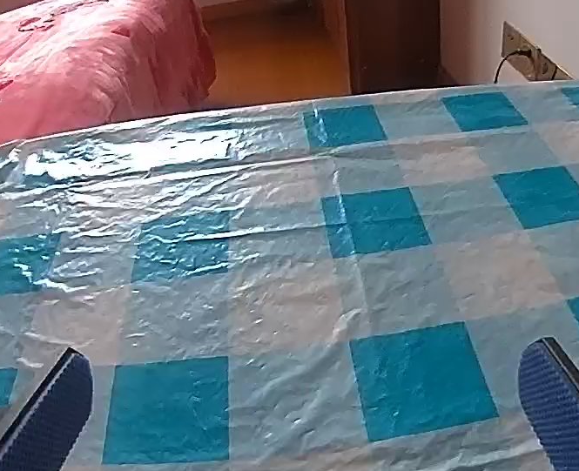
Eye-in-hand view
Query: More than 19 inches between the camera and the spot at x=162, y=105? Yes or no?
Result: yes
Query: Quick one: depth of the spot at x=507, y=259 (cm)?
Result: 27.5 centimetres
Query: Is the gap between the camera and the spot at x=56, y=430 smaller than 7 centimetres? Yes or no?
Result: no
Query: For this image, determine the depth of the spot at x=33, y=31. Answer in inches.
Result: 47.4 inches
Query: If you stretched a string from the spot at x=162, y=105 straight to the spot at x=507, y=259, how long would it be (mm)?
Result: 1026 millimetres
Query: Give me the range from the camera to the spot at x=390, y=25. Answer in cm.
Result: 156.0 centimetres
